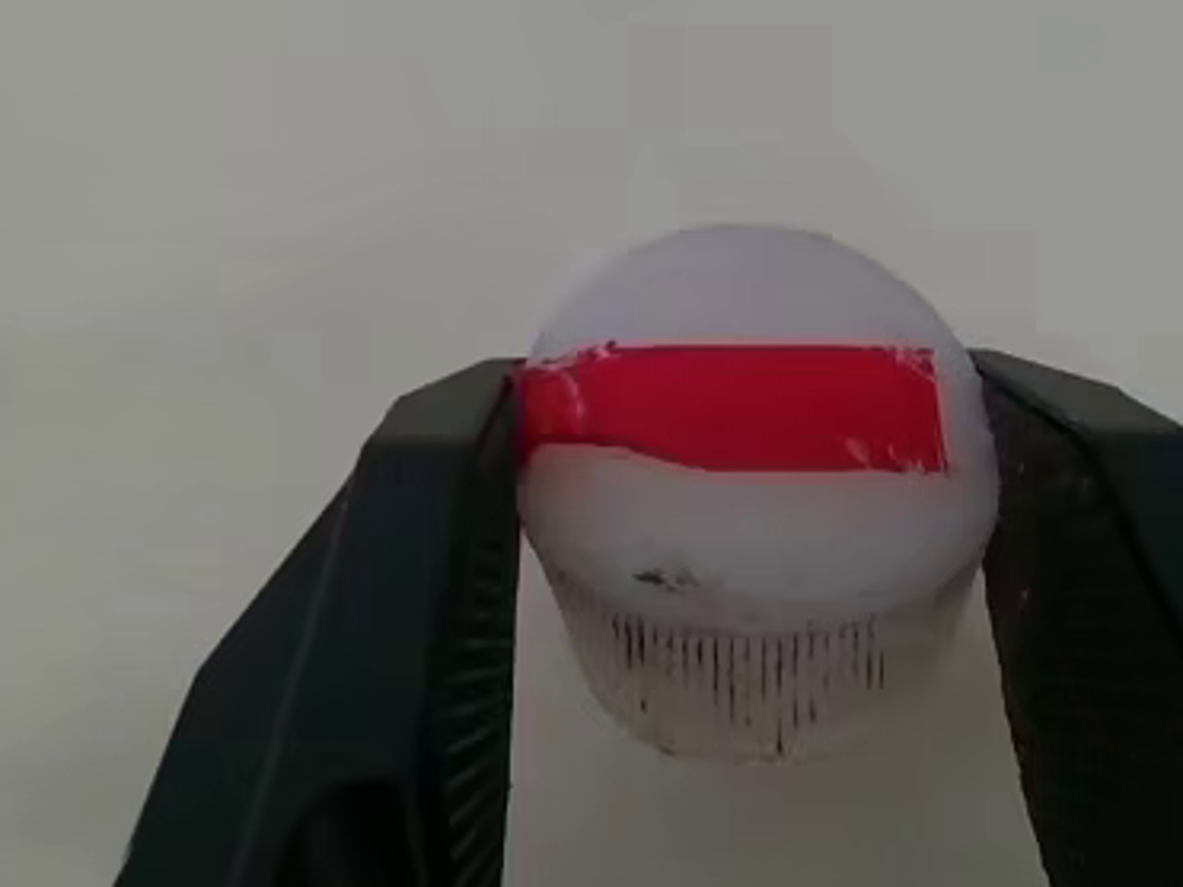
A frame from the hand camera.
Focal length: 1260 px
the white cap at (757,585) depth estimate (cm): 8
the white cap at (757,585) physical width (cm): 3
